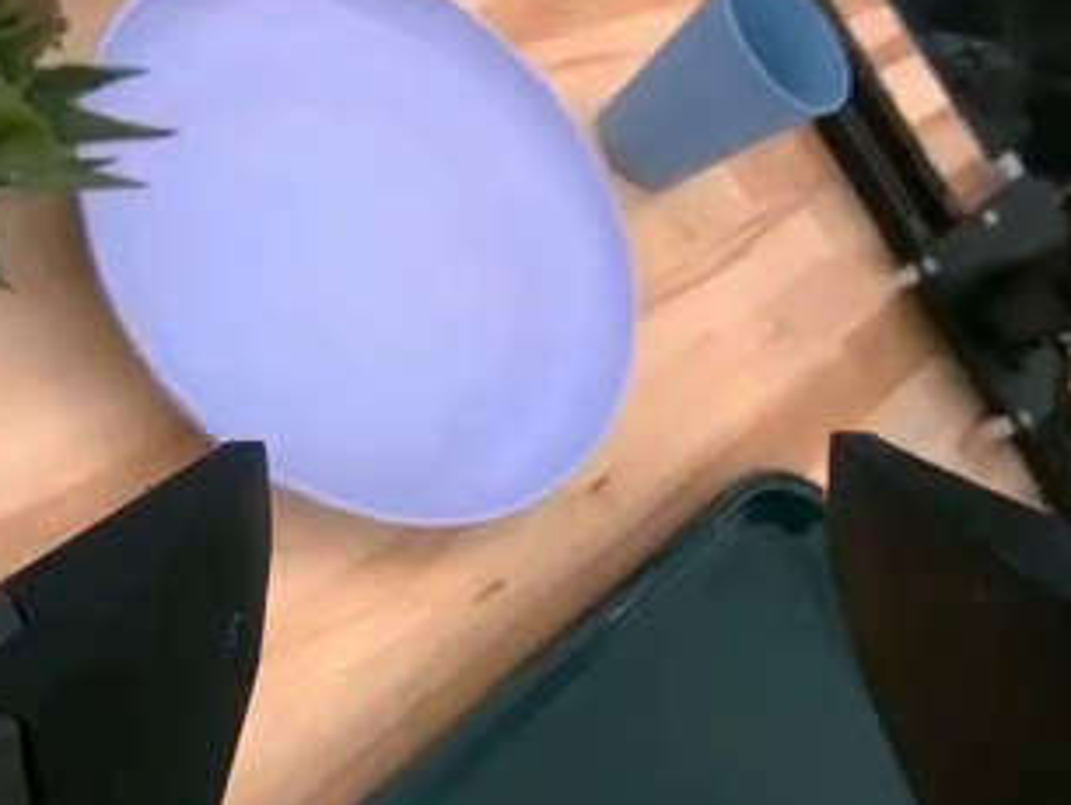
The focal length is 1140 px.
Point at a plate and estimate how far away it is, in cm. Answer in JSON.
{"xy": [365, 260], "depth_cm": 47.3}
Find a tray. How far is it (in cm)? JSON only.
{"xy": [666, 771], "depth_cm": 45.3}
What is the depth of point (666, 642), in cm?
48.0
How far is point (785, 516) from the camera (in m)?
0.542
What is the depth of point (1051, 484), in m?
0.700
